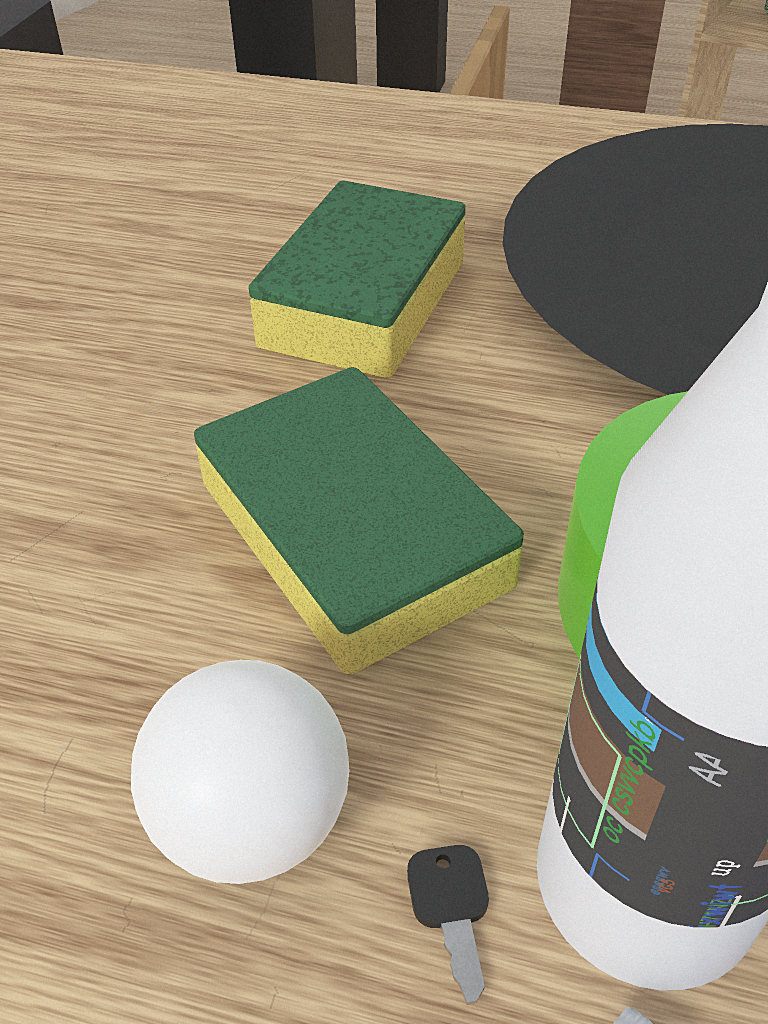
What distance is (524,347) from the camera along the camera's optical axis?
436 mm

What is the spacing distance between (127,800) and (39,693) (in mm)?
50

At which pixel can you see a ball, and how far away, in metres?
[239, 771], 0.234 metres

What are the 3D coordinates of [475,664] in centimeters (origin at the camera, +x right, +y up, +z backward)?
(2.9, -4.9, -31.8)

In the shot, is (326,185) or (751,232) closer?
(751,232)

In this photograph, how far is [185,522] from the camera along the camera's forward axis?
36.4 cm

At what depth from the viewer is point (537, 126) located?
587 mm

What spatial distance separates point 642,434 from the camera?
0.32 m

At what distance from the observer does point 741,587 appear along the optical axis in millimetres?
149

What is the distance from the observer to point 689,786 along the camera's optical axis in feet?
0.60

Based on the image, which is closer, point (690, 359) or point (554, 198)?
point (690, 359)

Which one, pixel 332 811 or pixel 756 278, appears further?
pixel 756 278

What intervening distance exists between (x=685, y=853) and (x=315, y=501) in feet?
0.57

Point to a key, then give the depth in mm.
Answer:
(452, 907), 260 mm

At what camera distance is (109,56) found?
3063mm

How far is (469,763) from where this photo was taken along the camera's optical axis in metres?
0.29

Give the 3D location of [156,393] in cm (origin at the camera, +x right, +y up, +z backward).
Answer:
(-9.6, 5.0, -41.6)

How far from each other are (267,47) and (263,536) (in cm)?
193.6

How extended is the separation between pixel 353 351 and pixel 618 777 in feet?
0.84
